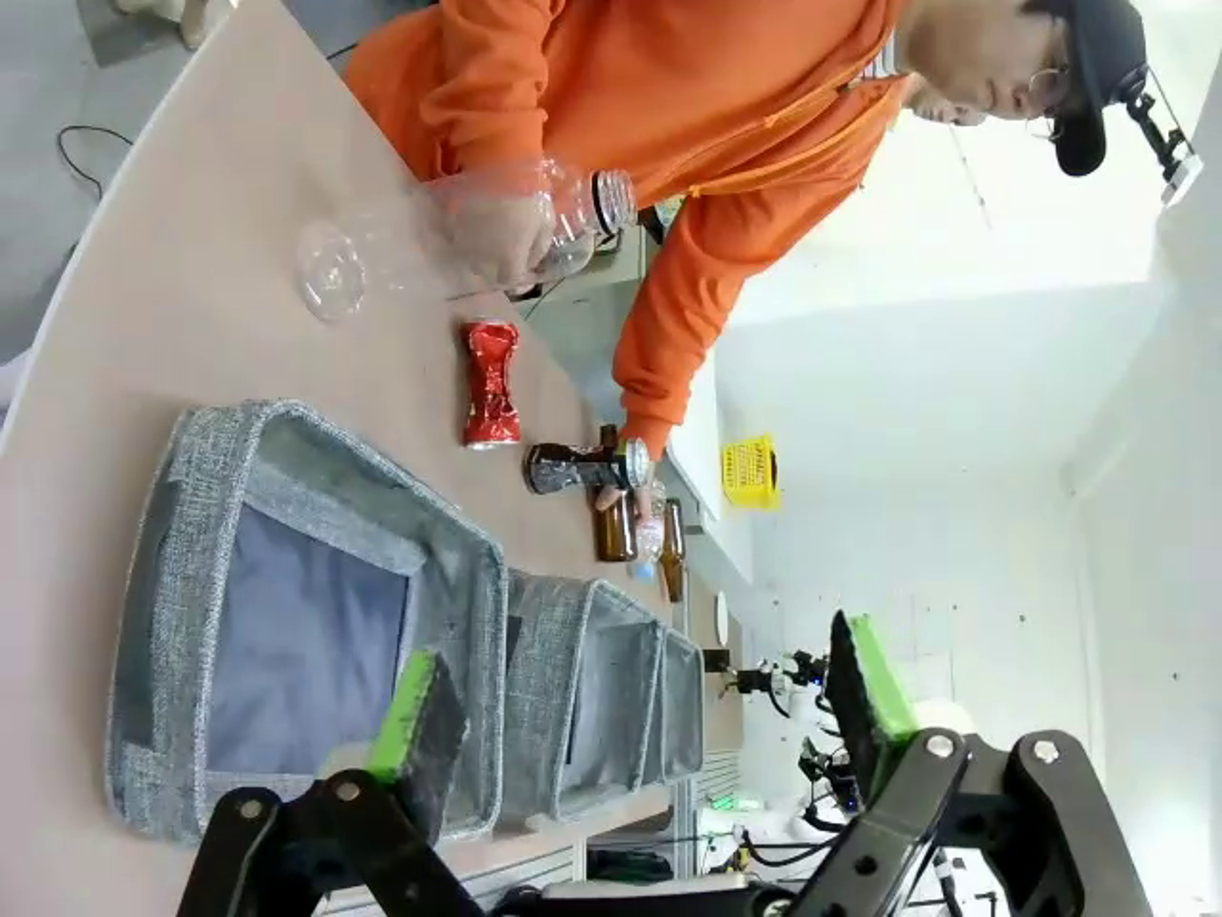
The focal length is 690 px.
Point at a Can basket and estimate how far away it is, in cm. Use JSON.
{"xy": [749, 463], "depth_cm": 253.8}
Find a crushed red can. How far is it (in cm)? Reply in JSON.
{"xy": [493, 425], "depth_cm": 62.2}
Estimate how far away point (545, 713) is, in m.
0.548
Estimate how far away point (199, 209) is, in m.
0.345
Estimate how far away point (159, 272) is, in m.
0.317
